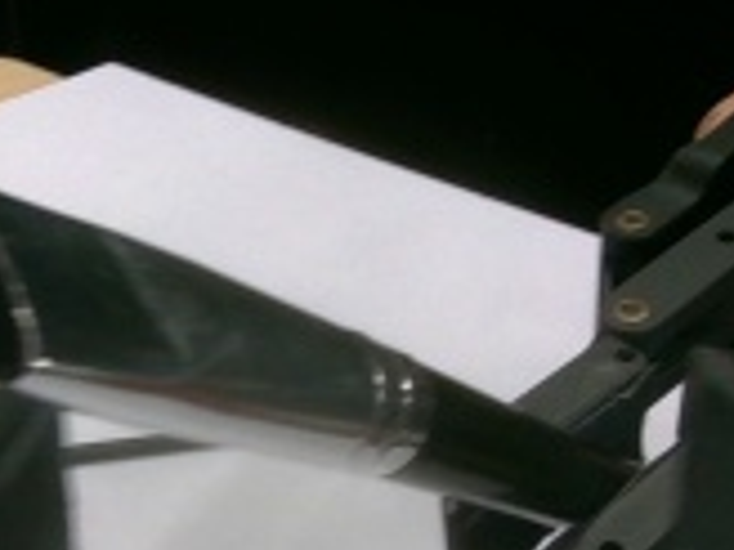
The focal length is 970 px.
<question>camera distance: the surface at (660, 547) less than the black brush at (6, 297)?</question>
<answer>no</answer>
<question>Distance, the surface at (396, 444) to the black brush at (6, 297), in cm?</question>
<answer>roughly 4.1 centimeters</answer>
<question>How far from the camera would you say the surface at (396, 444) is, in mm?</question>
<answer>roughly 83 millimeters</answer>
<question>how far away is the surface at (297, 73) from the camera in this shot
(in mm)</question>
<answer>roughly 1139 millimeters</answer>
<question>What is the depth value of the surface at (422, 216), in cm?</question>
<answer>roughly 48.4 centimeters</answer>
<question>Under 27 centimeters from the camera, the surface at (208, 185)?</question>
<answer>no</answer>
